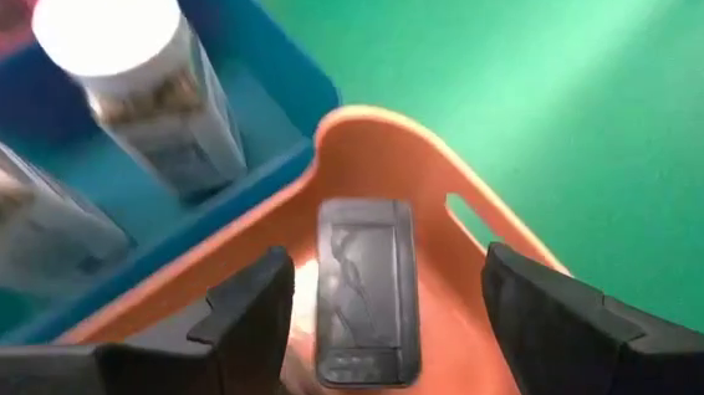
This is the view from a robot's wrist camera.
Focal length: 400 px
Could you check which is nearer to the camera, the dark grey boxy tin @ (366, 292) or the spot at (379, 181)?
dark grey boxy tin @ (366, 292)
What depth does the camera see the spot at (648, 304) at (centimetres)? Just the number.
20.3
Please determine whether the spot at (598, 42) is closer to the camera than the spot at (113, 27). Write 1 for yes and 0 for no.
0
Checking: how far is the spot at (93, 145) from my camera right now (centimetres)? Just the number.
23.8
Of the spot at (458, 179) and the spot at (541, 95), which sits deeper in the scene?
spot at (541, 95)
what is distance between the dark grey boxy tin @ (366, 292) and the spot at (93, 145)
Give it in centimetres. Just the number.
20.9
